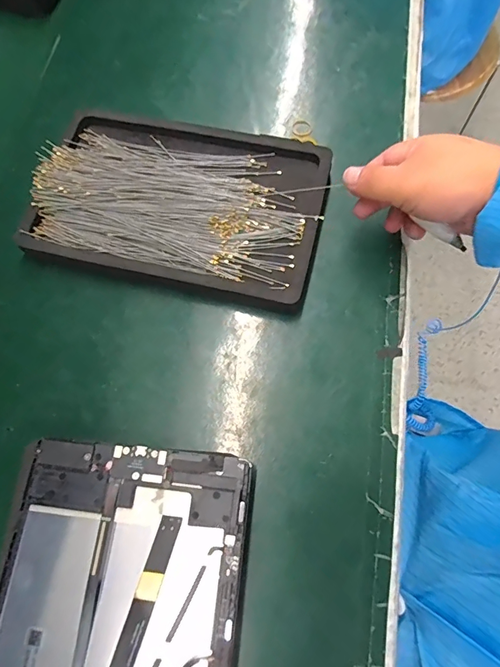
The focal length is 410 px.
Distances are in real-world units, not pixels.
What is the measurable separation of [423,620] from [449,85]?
0.917m

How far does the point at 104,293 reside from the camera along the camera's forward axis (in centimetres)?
34.7

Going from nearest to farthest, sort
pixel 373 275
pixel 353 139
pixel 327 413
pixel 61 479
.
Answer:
pixel 61 479 → pixel 327 413 → pixel 373 275 → pixel 353 139

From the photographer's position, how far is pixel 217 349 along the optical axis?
33.2 cm

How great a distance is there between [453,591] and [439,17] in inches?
31.76

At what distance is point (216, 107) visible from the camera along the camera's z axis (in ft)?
1.356

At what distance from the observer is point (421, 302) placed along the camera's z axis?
1.092 meters

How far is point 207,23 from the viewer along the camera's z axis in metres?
0.451

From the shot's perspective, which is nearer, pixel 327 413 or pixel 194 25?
pixel 327 413

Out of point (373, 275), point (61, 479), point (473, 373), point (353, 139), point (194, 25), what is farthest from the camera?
point (473, 373)

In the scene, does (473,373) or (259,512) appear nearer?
(259,512)

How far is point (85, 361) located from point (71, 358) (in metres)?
0.013

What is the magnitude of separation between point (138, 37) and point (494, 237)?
0.432m

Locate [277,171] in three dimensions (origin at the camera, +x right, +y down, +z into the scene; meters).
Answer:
(0.024, -0.146, 0.370)

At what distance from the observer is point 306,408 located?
314 mm

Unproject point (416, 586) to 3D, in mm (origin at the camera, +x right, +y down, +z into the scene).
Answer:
(119, 181, 293)

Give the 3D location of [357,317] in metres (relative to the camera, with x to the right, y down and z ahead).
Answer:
(0.088, -0.013, 0.336)

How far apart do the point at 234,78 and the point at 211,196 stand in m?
0.163

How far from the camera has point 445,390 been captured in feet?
3.407

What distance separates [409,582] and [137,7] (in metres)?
0.627

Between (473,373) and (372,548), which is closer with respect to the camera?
(372,548)

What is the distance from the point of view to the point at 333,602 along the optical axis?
10.75 inches

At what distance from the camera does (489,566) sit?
0.254m
